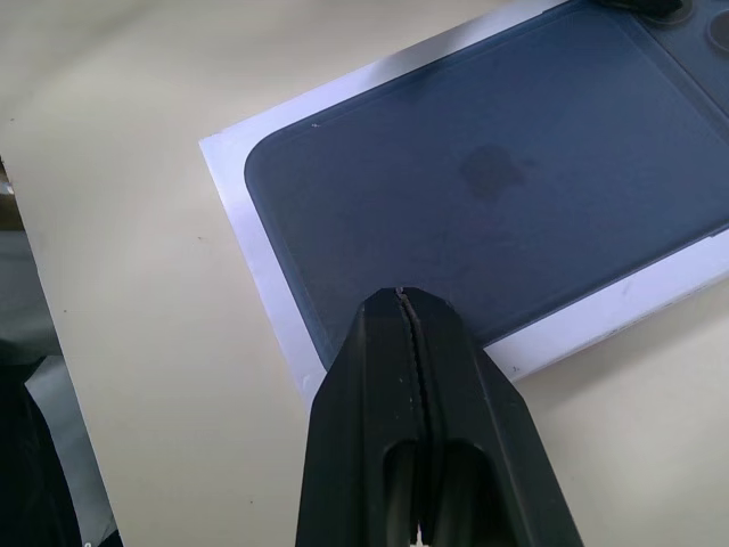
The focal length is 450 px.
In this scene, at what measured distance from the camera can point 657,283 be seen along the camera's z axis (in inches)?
3.80

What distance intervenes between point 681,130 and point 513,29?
0.051 metres

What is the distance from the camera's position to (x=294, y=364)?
9.9cm

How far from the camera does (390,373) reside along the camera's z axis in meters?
0.067

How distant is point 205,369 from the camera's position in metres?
0.122

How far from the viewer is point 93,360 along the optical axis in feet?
0.426

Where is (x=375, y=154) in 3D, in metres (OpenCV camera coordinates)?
(0.004, -0.030, 0.113)

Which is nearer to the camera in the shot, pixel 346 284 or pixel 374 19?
pixel 346 284

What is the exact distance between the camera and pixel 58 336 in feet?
0.435

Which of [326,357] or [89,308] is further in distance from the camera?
[89,308]

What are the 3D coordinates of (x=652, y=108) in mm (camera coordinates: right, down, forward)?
(72, -40, 109)

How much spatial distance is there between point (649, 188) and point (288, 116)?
0.091 m

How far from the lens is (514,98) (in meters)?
0.111

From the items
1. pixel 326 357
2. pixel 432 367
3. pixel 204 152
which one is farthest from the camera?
pixel 204 152

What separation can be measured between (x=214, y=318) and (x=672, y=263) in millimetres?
112

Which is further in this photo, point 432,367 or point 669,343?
point 669,343

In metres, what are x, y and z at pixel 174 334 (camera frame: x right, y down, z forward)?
(-0.052, 0.017, 0.127)

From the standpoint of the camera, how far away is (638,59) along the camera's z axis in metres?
0.114

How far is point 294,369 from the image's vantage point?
9.9 cm

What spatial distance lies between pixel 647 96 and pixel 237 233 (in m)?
0.107

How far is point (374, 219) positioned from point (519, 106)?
4.6 centimetres

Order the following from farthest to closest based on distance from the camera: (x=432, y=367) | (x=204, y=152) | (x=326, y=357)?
(x=204, y=152)
(x=326, y=357)
(x=432, y=367)
